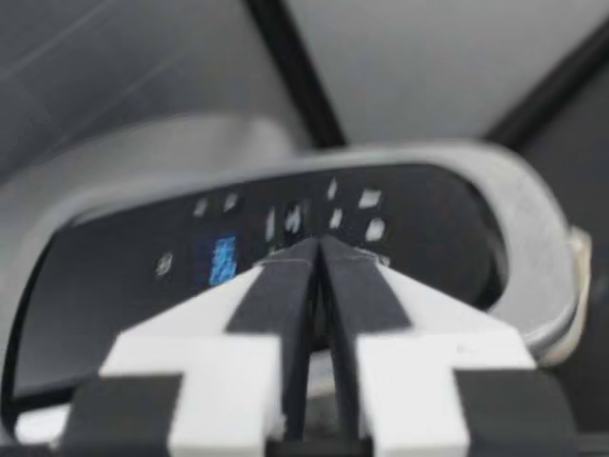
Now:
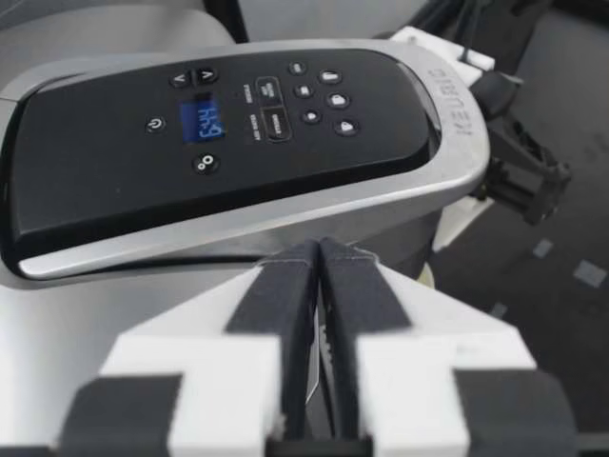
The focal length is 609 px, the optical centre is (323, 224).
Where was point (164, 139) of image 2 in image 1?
[168, 285]
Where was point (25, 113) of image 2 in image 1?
[50, 252]
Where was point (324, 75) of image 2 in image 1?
[363, 196]
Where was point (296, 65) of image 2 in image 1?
[333, 186]
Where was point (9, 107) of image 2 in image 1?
[42, 241]
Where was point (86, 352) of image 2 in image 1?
out of view
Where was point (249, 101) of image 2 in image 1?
[270, 237]
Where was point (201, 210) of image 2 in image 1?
hidden
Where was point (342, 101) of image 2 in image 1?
[380, 230]
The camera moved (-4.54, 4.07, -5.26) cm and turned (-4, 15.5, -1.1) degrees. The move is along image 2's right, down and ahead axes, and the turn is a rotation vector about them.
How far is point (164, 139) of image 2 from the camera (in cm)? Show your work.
Same point in image 1: (168, 285)
Lens distortion: small
Without the rotation = (168, 285) rotated by (4, -15.5, 1.1) degrees = (-25, 242)
Parallax in x = -25 - 164 = -189 px
Pixels from centre = -25 - 323 = -348 px
Depth = (focal length * move right - pixels from centre * move ahead) / parallax = (609 * (-4.54) - (-348) * (-5.26)) / (-189) = (-2764.86 - 1830.48) / (-189) = -4595.34 / (-189) = 24.3 cm
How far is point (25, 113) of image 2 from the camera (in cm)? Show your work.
Same point in image 1: (50, 252)
Lens distortion: small
Without the rotation = (50, 252) rotated by (4, -15.5, 1.1) degrees = (-182, 202)
Parallax in x = -182 - 25 = -207 px
Pixels from centre = -182 - 323 = -505 px
Depth = (focal length * move right - pixels from centre * move ahead) / parallax = (609 * (-4.54) - (-505) * (-5.26)) / (-207) = (-2764.86 - 2656.3) / (-207) = -5421.16 / (-207) = 26.2 cm
